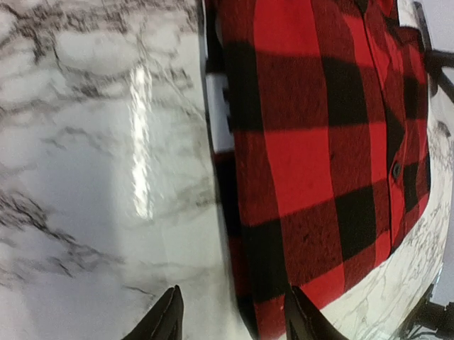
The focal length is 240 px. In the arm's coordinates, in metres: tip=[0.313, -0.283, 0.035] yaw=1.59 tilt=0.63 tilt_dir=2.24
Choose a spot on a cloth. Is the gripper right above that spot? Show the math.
Cloth: at (323, 180)
Spot straight below the gripper: (207, 274)
Offset right in the picture ≈ 0.057 m
Offset up in the picture ≈ 0.047 m
Picture right, in the arm's axes = (cos(yaw), sin(yaw)) = (cos(1.59), sin(1.59)) = (-0.019, 1.000)
Picture up, in the arm's axes = (-sin(yaw), cos(yaw)) = (-1.000, -0.019)
Move = offset right × picture right + offset up × picture up = 0.057 × (-0.019, 1.000) + 0.047 × (-1.000, -0.019) = (-0.048, 0.056) m
Goal = tip + move = (0.313, -0.283) + (-0.048, 0.056) = (0.265, -0.227) m
Length of the move = √((-0.048)² + 0.056²) = 0.074 m
Lined up (within 0.02 m)? 0.074 ≥ 0.02, so no
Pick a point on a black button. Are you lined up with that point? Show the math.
Black button: at (398, 168)
Spot straight below the gripper: (207, 274)
Offset right in the picture ≈ 0.144 m
Offset up in the picture ≈ 0.051 m
Picture right, in the arm's axes = (cos(yaw), sin(yaw)) = (cos(1.59), sin(1.59)) = (-0.019, 1.000)
Picture up, in the arm's axes = (-sin(yaw), cos(yaw)) = (-1.000, -0.019)
Move = offset right × picture right + offset up × picture up = 0.144 × (-0.019, 1.000) + 0.051 × (-1.000, -0.019) = (-0.054, 0.143) m
Goal = tip + move = (0.313, -0.283) + (-0.054, 0.143) = (0.259, -0.140) m
Length of the move = √((-0.054)² + 0.143²) = 0.153 m
Lined up (within 0.02 m)? 0.153 ≥ 0.02, so no
